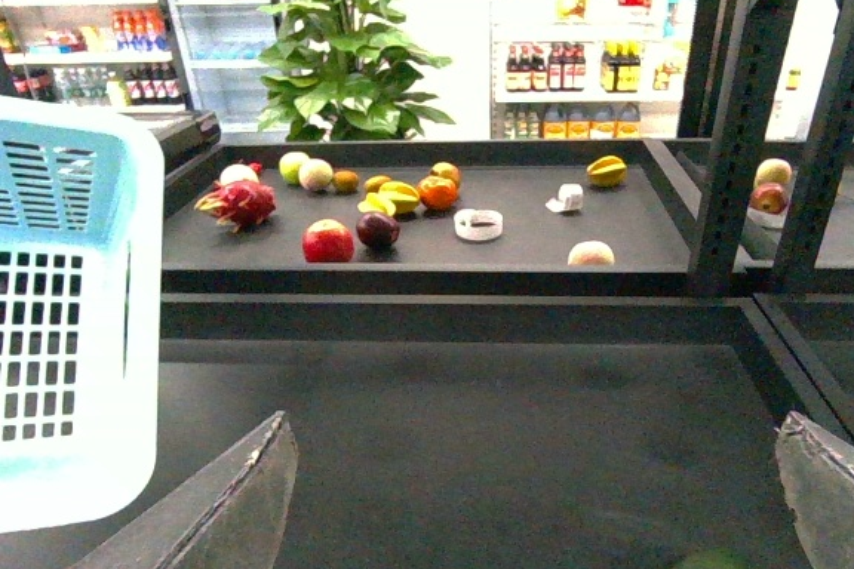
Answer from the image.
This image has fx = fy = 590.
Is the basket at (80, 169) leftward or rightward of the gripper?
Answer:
left
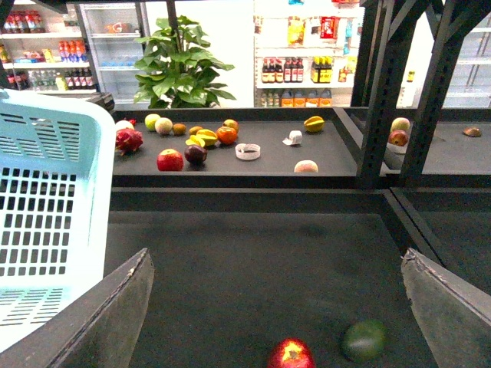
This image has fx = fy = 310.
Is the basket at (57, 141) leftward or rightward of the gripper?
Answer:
left
